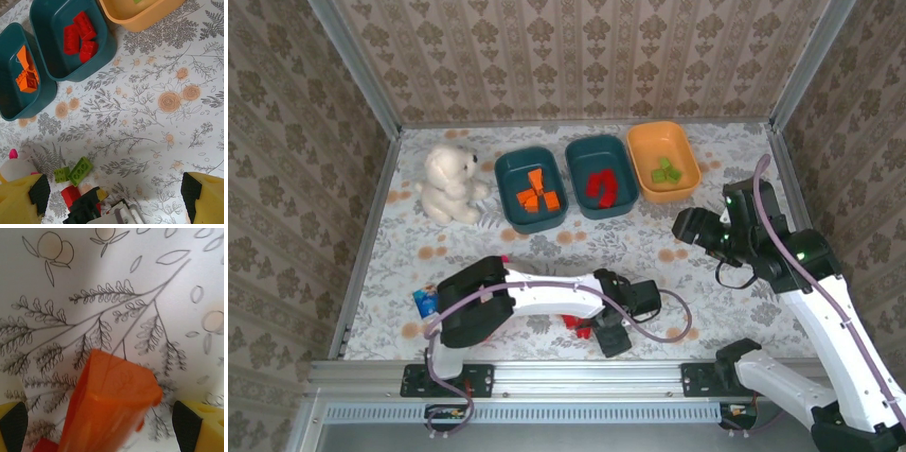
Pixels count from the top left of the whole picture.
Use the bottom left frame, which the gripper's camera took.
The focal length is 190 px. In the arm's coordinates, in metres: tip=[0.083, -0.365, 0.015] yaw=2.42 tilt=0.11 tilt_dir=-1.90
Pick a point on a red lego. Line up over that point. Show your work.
Red lego: pixel (42, 449)
Where the gripper would land: (99, 410)
Offset right in the image ≈ -0.032 m
Offset up in the image ≈ -0.028 m
Image right, in the arm's axes = (cos(yaw), sin(yaw)) = (cos(2.42), sin(2.42)) = (-0.751, 0.661)
Image up, in the arm's axes = (-sin(yaw), cos(yaw)) = (-0.661, -0.751)
Move = offset right × image right + offset up × image up = -0.032 × (-0.751, 0.661) + (-0.028) × (-0.661, -0.751) = (0.043, 0.000) m
New position = tip + move = (0.083, -0.365) + (0.043, 0.000) = (0.126, -0.365) m
Distance to move = √(0.043² + 0.000²) = 0.043 m
Already lined up (within 0.02 m)? 0.043 ≥ 0.02, so no
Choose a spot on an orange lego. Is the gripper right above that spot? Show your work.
Orange lego: pixel (109, 408)
Where the gripper would land: (99, 410)
Offset right in the image ≈ 0.004 m
Offset up in the image ≈ 0.024 m
Image right, in the arm's axes = (cos(yaw), sin(yaw)) = (cos(2.42), sin(2.42)) = (-0.751, 0.661)
Image up, in the arm's axes = (-sin(yaw), cos(yaw)) = (-0.661, -0.751)
Move = offset right × image right + offset up × image up = 0.004 × (-0.751, 0.661) + 0.024 × (-0.661, -0.751) = (-0.019, -0.015) m
New position = tip + move = (0.083, -0.365) + (-0.019, -0.015) = (0.064, -0.380) m
Distance to move = √((-0.019)² + (-0.015)²) = 0.024 m
Lined up (within 0.02 m)? 0.024 ≥ 0.02, so no
